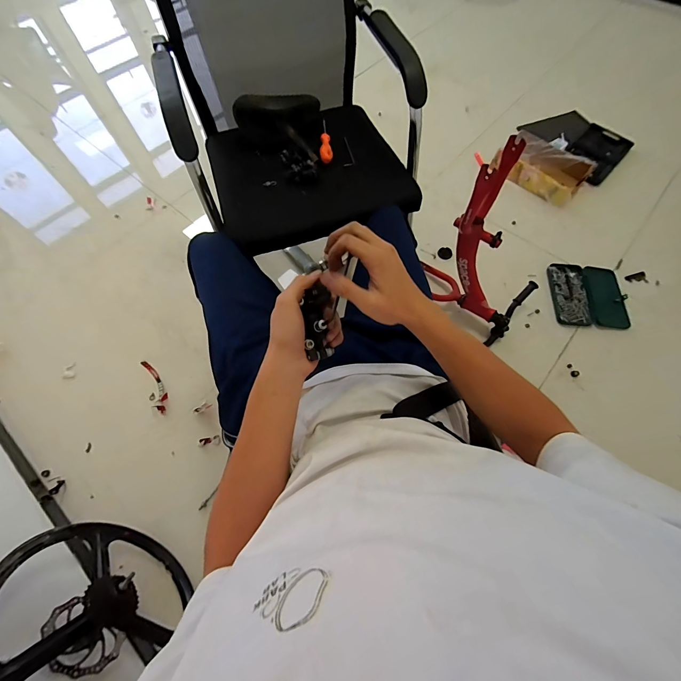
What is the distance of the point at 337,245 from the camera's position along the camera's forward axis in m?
0.365

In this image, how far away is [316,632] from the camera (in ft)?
0.599

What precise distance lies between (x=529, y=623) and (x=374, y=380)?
28.0 cm

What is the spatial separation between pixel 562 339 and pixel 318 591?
3.836 feet

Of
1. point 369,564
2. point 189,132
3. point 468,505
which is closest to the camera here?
point 369,564

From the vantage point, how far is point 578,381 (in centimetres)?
103.3

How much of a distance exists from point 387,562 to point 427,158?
1.689 meters

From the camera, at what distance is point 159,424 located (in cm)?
98.6

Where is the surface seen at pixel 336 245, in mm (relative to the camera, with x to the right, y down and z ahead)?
(-5, -107, 366)

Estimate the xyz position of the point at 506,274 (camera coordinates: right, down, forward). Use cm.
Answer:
(61.6, -24.6, 120.2)

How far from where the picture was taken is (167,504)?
0.911 meters

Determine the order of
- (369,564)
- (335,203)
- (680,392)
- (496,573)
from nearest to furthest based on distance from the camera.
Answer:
(496,573) < (369,564) < (335,203) < (680,392)

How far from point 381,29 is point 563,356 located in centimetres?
103.6

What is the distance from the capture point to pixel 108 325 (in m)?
1.122

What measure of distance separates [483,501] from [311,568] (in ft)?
0.473

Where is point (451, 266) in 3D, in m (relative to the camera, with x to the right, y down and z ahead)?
(0.412, -0.275, 1.206)

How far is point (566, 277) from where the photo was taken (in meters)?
1.170

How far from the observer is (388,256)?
1.160 ft

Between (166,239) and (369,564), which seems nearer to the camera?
(369,564)

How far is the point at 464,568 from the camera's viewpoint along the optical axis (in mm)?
209

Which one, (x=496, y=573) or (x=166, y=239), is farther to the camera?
(x=166, y=239)

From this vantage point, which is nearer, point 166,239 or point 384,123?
point 166,239

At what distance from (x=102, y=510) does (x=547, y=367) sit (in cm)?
140.6
